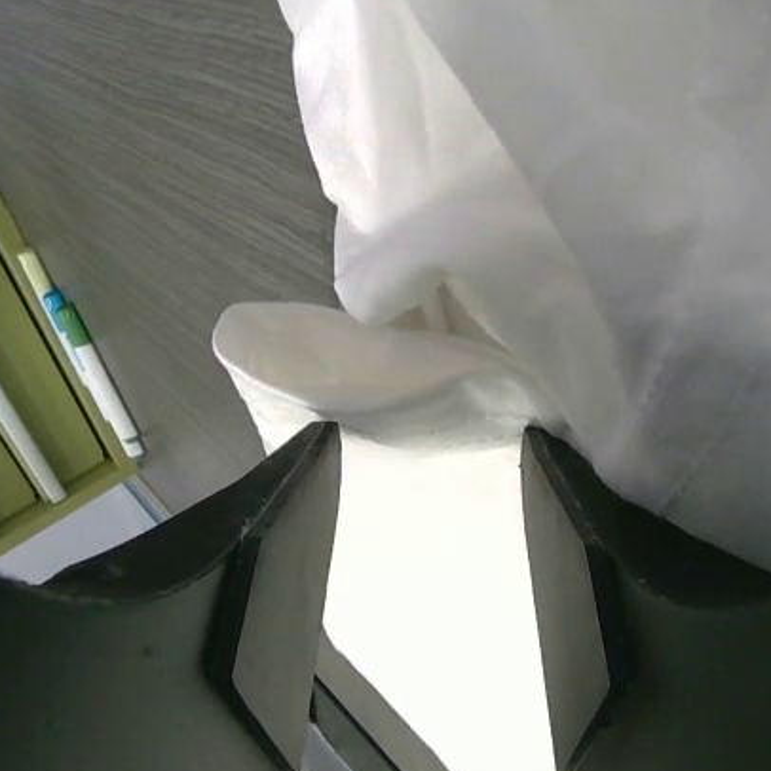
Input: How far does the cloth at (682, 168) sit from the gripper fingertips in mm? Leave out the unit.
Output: 73
